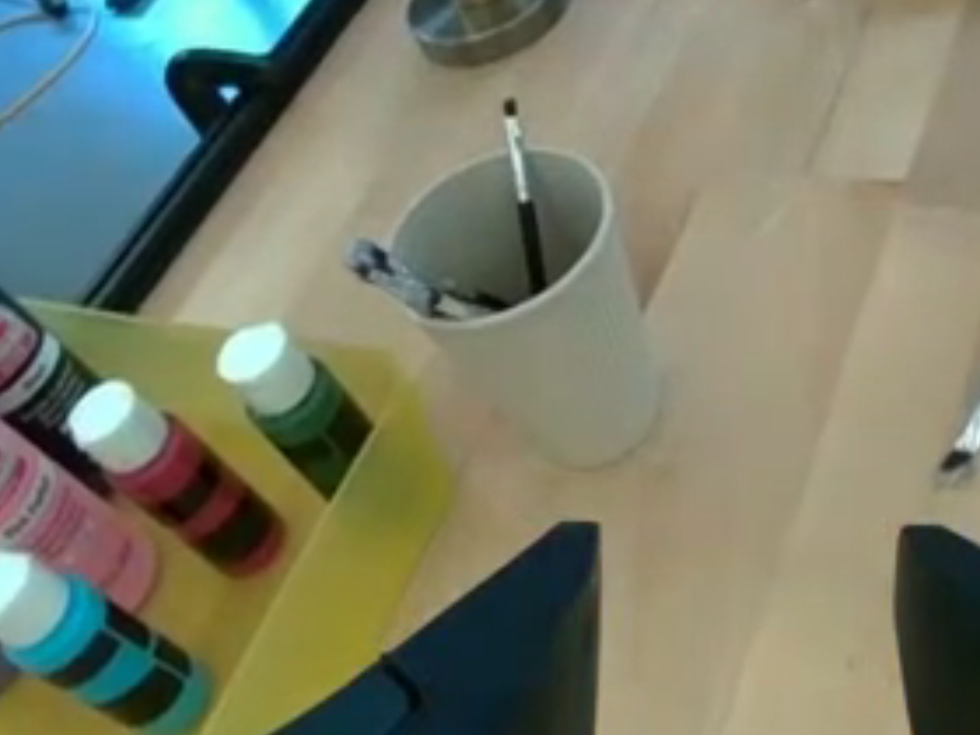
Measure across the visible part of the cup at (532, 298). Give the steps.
True size: about 12.3 cm
Edges: (478, 161), (597, 464)
Apparent size = sqrt((597 - 478)^2 + (464 - 161)^2) = 326 px
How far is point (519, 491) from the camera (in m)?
0.454
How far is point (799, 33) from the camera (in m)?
0.580
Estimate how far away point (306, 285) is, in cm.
57.3
